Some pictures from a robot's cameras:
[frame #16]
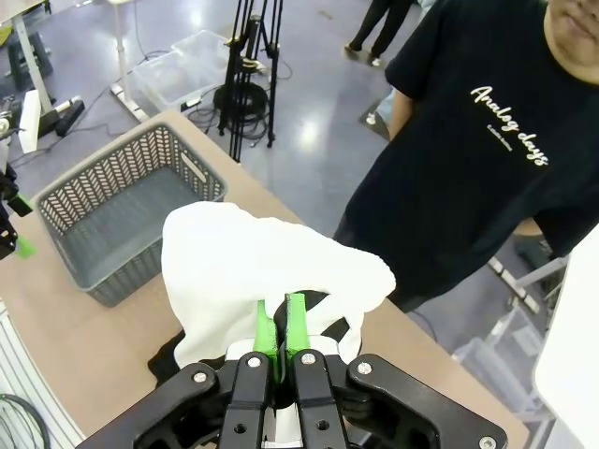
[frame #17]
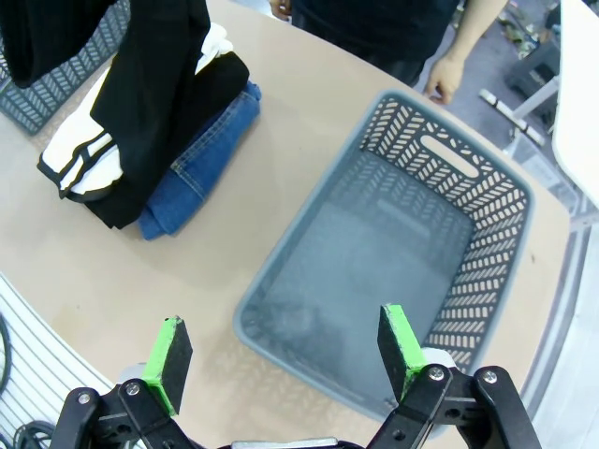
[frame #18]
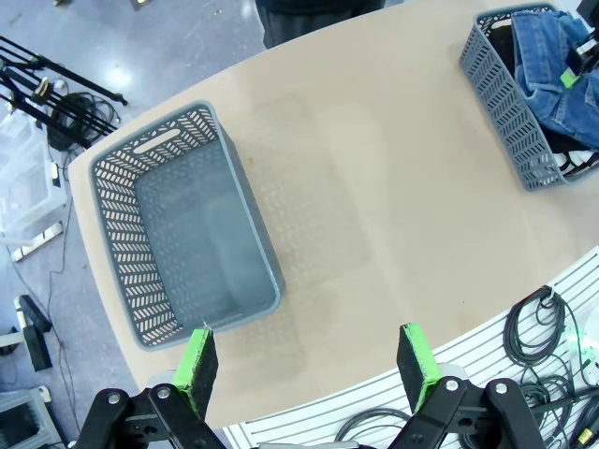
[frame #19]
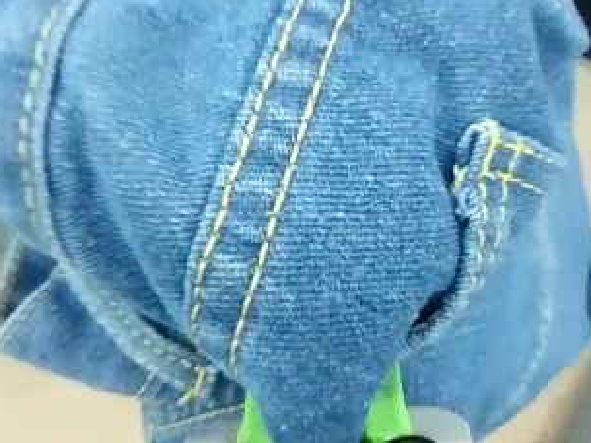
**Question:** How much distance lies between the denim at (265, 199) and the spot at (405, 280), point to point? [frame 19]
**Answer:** 2.2 centimetres.

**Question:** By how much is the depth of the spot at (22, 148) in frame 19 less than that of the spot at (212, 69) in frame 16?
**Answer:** 194.8 centimetres.

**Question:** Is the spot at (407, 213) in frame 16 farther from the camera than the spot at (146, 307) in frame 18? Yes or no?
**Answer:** Yes.

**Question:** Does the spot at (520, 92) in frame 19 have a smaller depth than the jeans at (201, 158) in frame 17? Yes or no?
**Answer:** Yes.

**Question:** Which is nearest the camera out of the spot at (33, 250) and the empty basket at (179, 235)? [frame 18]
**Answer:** The empty basket at (179, 235).

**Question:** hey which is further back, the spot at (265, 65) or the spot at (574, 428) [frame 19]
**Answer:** The spot at (574, 428).

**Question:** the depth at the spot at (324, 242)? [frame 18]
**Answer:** 52.9 centimetres.

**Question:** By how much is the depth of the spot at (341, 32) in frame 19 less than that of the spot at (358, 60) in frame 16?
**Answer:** 254.0 centimetres.

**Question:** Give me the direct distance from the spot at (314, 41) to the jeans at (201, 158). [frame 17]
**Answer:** 30.3 centimetres.

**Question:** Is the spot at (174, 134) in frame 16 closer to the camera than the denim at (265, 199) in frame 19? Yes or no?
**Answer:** No.

